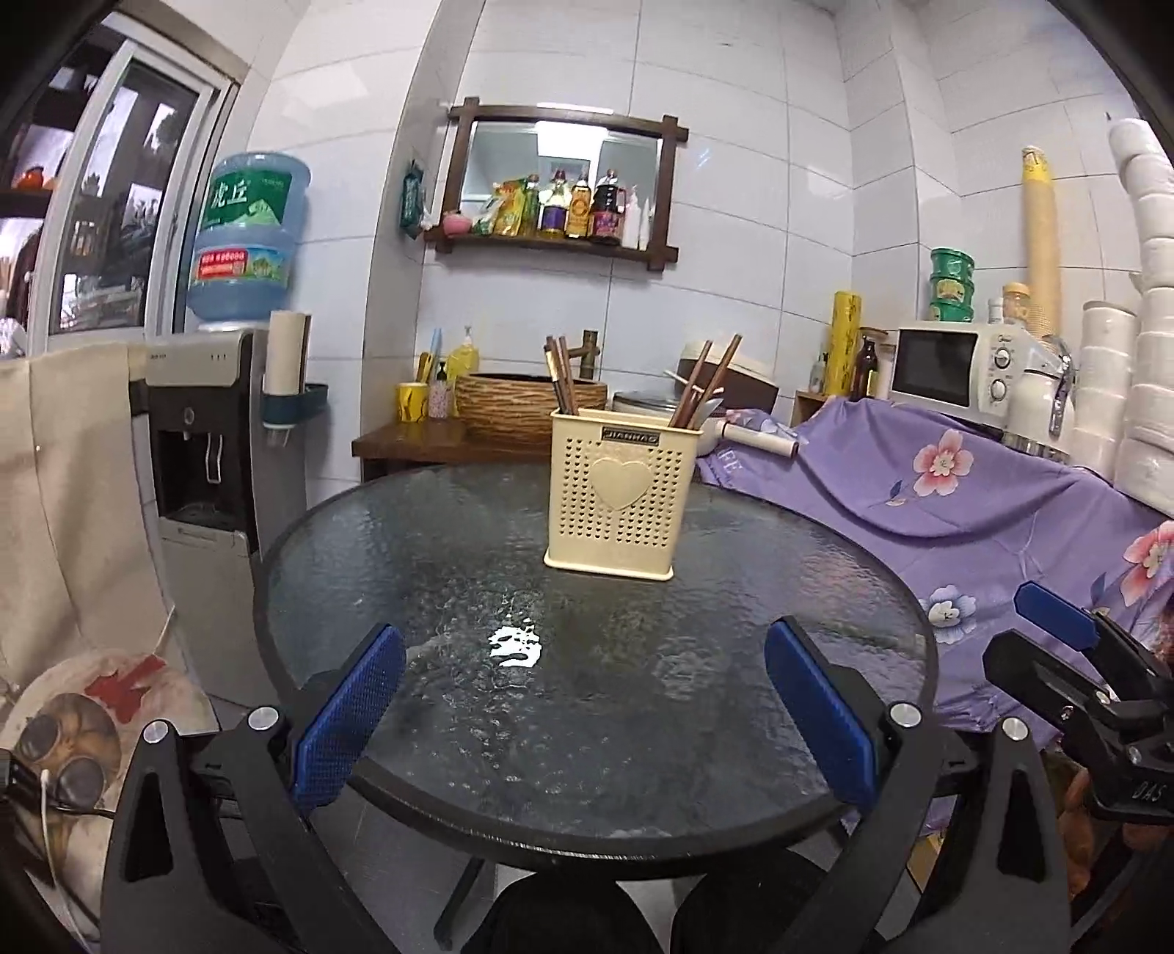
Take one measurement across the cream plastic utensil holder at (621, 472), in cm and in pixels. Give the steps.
Actual size ≈ 13.0 cm
Edges: (550, 486), (684, 501)
Size in the image = sqrt((684 - 550)^2 + (501 - 486)^2) = 135 px
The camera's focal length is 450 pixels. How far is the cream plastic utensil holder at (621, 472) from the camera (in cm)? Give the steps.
Depth = focal length * actual size / size in the image = 450 * 13.0 / 135 = 43.3 cm
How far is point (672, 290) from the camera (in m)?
1.314
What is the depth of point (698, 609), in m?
0.406
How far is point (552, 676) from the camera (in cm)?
29.8
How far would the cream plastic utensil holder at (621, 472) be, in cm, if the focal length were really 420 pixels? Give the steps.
Depth = focal length * actual size / size in the image = 420 * 13.0 / 135 = 40.4 cm
